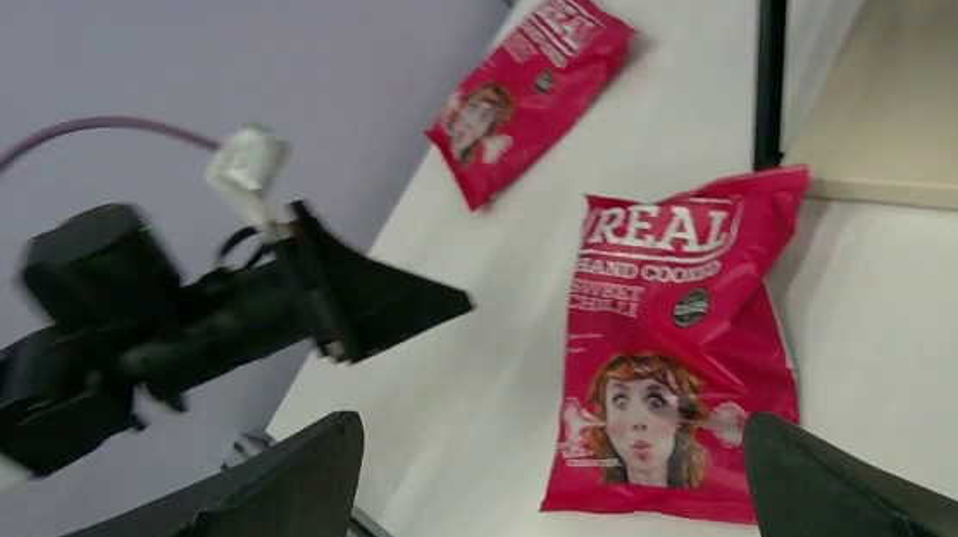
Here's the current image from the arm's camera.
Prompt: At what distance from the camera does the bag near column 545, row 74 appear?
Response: 757 mm.

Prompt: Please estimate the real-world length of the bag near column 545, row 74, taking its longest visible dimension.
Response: 243 mm.

